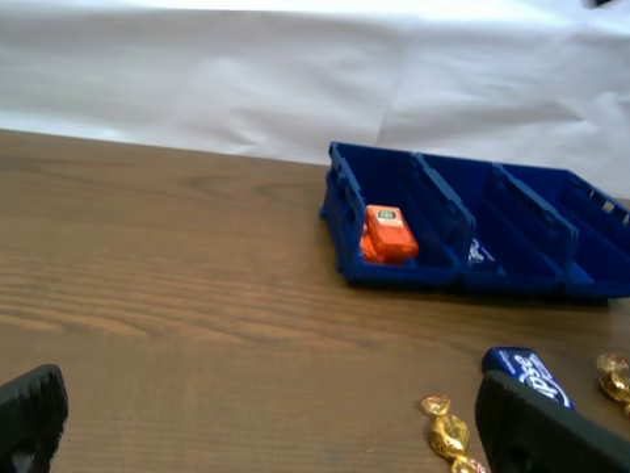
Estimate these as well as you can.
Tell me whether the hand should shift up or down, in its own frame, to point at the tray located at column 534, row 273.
Down.
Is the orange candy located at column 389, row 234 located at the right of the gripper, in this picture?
Yes.
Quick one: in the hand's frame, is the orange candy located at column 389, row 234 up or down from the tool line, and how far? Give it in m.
Down: 0.107 m.
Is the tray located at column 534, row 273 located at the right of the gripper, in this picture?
Yes.
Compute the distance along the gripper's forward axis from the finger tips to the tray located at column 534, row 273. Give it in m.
0.292 m.
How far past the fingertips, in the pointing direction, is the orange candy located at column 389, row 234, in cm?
30.6 cm.
